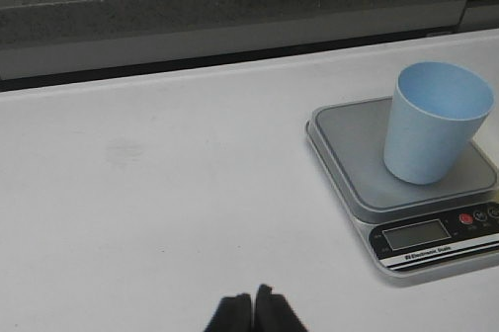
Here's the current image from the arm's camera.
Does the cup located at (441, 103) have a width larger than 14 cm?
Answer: no
